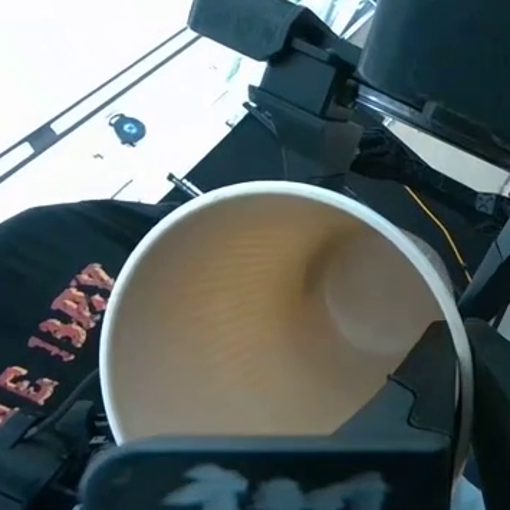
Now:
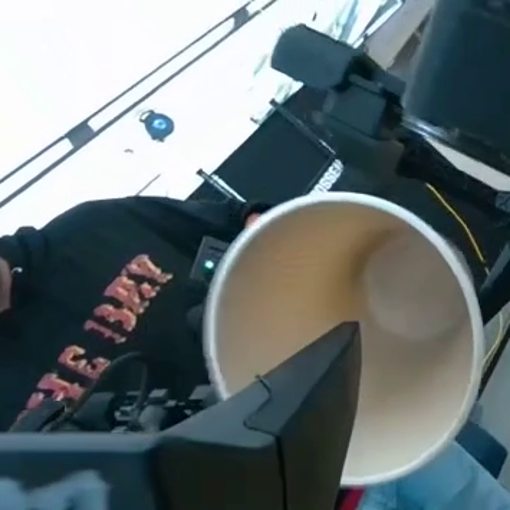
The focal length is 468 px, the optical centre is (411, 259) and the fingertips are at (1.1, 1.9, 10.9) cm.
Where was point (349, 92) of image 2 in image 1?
[292, 61]
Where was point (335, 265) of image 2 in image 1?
[277, 272]
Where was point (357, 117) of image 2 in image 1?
[300, 91]
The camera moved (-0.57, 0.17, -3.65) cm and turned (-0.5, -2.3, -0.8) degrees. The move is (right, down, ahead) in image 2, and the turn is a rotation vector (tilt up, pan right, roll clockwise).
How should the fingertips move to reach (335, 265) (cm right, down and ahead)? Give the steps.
Match in image 1: (277, 272)
Lens distortion: small
With the camera's turn undone = (277, 272) rotated by (0.5, 2.3, 0.8) degrees = (297, 266)
Shift in x = 297 - 335 = -38 px
Pixels from centre = 297 - 411 = -114 px
Depth = (focal length × move right - pixels from centre × move ahead) / shift = (468 × (-0.57) - (-114) × (-3.65)) / (-38) = (-266.76 - 416.1) / (-38) = -682.86 / (-38) = 18.0 cm
Right of the camera = (x - centre x) × depth / focal length = (335 - 411) × 18.0 / 468 = -2.9 cm
Down from the camera = (y - centre y) × depth / focal length = (265 - 259) × 18.0 / 468 = 0.2 cm
From the fingertips = (right, down, depth) - fingertips = (-2.9, 0.2, 18.0) - (1.1, 1.9, 10.9) = (-4.0, -1.7, 7.1) cm
Between the fingers? no
